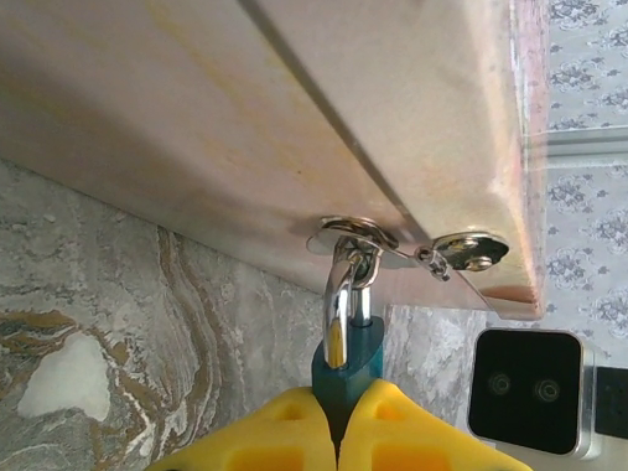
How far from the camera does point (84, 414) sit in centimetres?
10.5

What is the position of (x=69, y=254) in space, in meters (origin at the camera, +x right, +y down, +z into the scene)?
(-0.051, 0.004, 0.102)

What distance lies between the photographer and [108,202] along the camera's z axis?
10.9cm

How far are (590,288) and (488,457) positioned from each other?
688 millimetres

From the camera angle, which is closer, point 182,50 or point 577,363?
point 182,50

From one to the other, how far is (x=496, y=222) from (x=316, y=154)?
0.035m

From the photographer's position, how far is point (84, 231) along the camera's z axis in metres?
0.105

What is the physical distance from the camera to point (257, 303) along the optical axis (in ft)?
0.534

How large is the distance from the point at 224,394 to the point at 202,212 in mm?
67

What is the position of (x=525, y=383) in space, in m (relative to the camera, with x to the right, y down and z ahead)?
(0.077, 0.053, 0.172)

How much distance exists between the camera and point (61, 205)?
0.100 m

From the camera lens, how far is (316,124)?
61 mm

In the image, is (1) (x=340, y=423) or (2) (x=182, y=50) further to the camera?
(1) (x=340, y=423)

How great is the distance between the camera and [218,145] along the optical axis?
7.3cm

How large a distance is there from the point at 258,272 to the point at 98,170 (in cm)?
7.9

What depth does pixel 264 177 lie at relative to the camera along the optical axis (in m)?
0.082

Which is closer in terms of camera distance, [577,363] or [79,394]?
[79,394]
